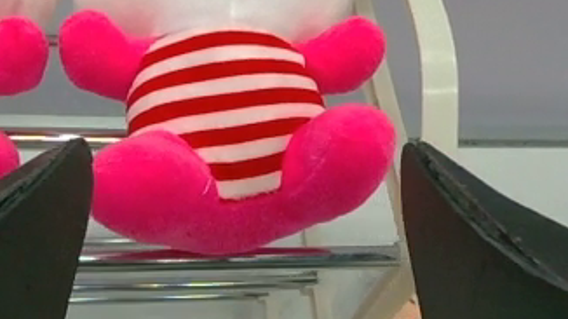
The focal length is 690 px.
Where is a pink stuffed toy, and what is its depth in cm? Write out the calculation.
Pixel: (211, 23)
Edge pixels: (69, 76), (384, 42)
Size in pixels = √((384 - 69)² + (76 - 42)²) = 317 px
True size ≈ 12.6 cm
Distance from the camera = focal length × true size / size in pixels = 690 × 12.6 / 317 = 27.4 cm
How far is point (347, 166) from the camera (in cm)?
24.3
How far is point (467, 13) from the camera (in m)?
0.67
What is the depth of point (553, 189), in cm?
77.8
